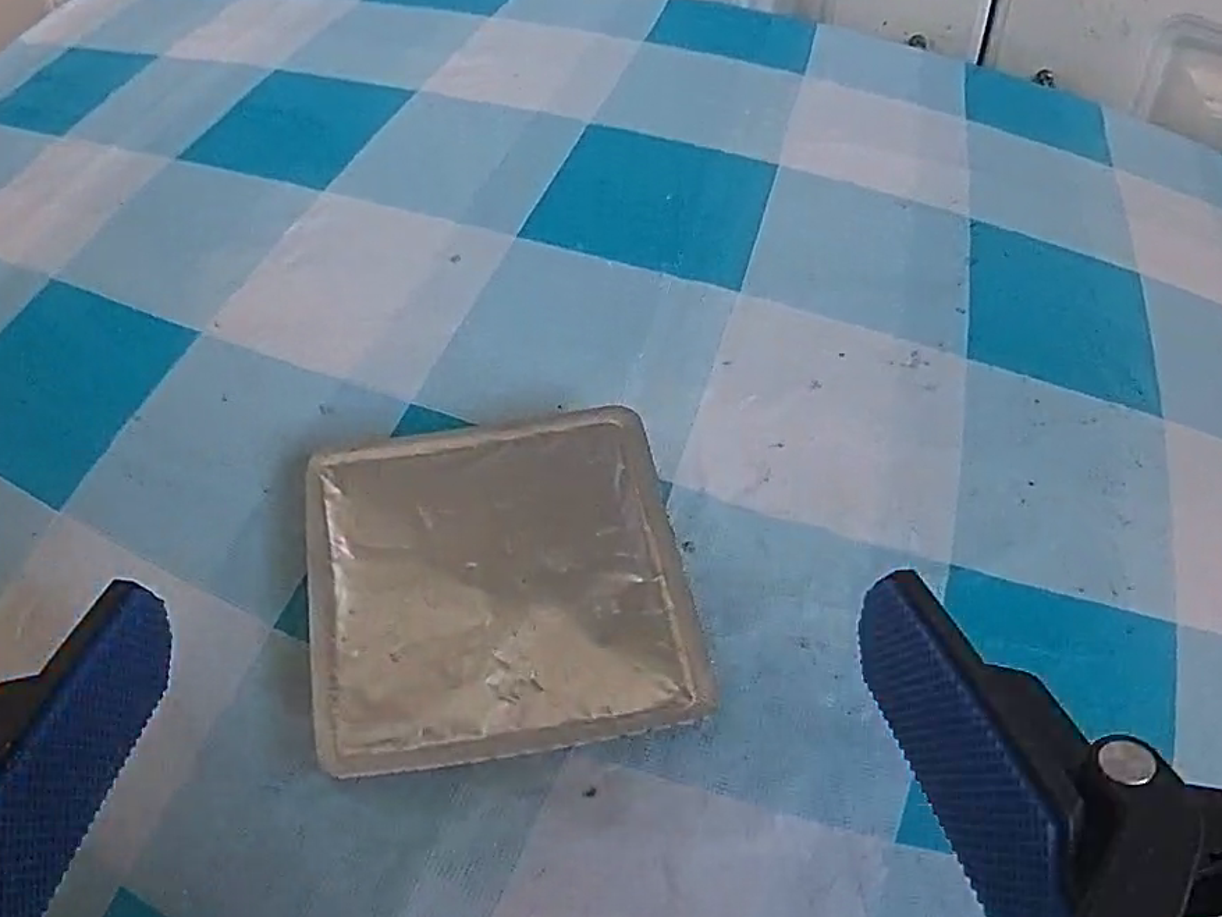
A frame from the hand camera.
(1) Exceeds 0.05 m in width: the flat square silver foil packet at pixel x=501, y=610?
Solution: Yep
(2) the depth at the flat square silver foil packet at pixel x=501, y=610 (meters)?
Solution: 0.14 m
